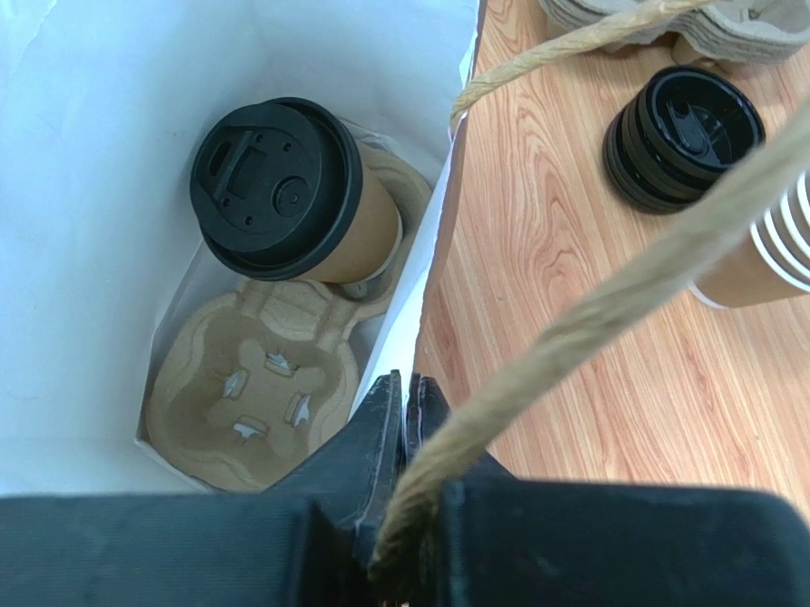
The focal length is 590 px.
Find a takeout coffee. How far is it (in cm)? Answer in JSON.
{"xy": [290, 200], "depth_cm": 26.0}
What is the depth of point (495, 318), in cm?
40.9
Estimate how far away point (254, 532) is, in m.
0.03
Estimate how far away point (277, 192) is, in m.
0.26
